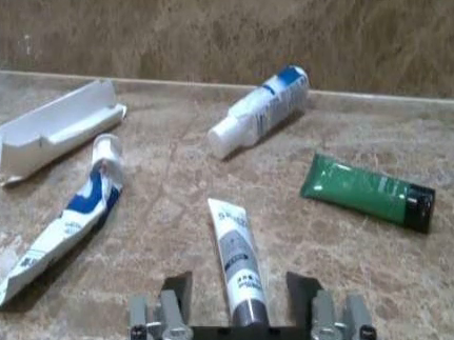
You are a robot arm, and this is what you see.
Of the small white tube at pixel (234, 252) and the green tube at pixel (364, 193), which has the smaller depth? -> That's the small white tube.
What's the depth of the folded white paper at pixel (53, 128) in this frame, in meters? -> It's about 0.380 meters away.
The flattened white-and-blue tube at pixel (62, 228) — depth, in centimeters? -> I'd say 27.9 centimeters.
